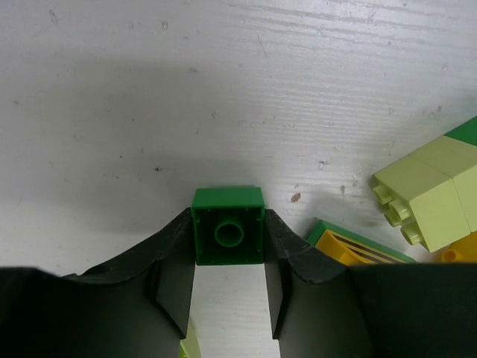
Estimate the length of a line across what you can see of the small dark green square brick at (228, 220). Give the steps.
Actual span ≈ 3.6 cm
Edge pixels: (227, 188), (230, 264)
Apparent span = √((230 − 227)² + (264 − 188)²) = 76 px
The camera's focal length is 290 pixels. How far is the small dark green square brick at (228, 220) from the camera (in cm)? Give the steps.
Distance from the camera = focal length × actual span / apparent span = 290 × 3.6 / 76 = 13.7 cm
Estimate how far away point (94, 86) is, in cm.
12.6
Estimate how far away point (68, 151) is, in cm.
13.6
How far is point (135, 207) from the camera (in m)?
0.15
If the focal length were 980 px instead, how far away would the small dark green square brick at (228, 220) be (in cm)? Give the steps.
Distance from the camera = focal length × actual span / apparent span = 980 × 3.6 / 76 = 46.4 cm
